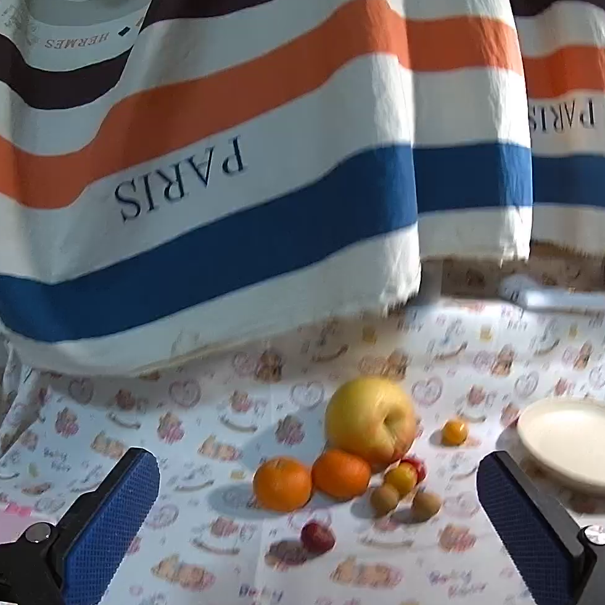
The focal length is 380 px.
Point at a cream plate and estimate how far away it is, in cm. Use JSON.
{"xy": [599, 446], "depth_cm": 33.0}
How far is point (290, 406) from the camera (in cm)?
39.8
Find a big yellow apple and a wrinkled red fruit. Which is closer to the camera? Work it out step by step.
Big yellow apple: pixel (370, 419), depth ≈ 32.7 cm
Wrinkled red fruit: pixel (318, 538), depth ≈ 24.5 cm
Depths: 24.5 < 32.7
Closer: wrinkled red fruit
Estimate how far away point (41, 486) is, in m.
0.320
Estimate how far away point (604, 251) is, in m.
0.324
